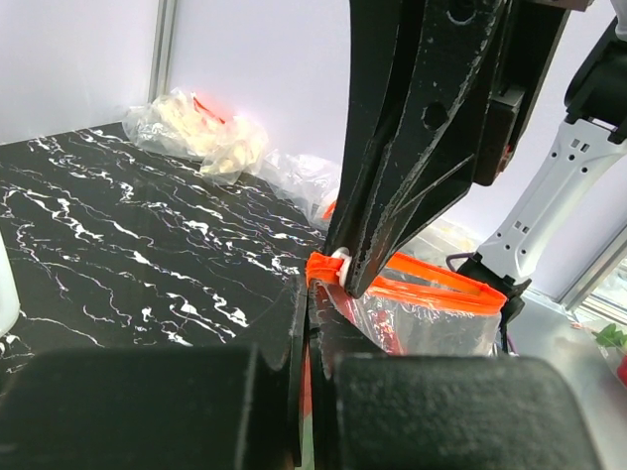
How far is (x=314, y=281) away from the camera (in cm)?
14.4

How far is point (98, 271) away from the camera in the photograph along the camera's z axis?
473 millimetres

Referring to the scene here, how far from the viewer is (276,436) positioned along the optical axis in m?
0.056

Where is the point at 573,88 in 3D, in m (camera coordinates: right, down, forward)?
(0.274, -0.154, 0.404)

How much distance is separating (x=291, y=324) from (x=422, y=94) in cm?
8.5

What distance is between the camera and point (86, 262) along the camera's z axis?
1.571 ft

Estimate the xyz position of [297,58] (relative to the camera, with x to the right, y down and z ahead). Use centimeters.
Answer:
(-3.3, -35.6, 78.2)

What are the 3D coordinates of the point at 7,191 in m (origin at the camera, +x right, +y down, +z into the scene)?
(-0.432, -0.061, 0.542)

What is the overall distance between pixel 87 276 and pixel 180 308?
11.7 cm

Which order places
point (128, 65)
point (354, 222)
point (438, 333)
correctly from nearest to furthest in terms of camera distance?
point (354, 222), point (438, 333), point (128, 65)

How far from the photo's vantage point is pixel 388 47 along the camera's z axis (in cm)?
12.6

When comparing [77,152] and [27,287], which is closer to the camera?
[27,287]

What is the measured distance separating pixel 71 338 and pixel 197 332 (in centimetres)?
12.5

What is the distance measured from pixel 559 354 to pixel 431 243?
28.2 centimetres

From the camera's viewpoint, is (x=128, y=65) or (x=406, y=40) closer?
(x=406, y=40)

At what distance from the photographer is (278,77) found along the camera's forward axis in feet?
2.661

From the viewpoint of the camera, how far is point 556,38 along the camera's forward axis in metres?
0.127

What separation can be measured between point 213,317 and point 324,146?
490 mm

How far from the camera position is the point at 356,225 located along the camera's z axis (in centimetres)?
15.7

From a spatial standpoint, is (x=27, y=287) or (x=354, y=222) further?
(x=27, y=287)

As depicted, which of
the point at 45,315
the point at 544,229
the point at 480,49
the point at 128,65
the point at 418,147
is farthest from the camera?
the point at 128,65

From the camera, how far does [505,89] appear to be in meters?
0.144

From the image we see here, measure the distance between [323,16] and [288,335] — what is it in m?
0.778
